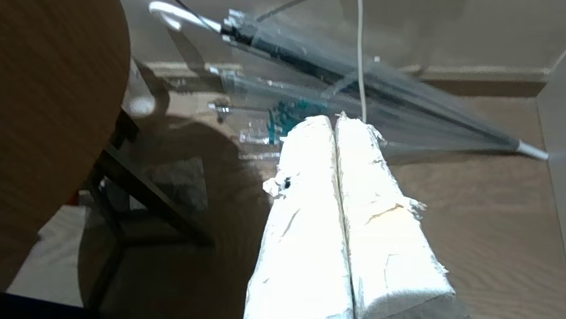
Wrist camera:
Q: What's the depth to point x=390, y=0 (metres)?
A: Roughly 0.625 metres from the viewpoint.
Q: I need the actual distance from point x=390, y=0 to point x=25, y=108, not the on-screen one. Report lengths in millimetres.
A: The distance is about 525 millimetres.
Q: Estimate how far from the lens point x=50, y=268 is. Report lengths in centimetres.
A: The depth is 75.8 centimetres.
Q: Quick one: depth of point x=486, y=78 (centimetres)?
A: The depth is 77.7 centimetres.
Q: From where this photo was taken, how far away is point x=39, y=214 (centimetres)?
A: I'd estimate 30.8 centimetres.
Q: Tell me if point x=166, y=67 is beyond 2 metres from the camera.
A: no
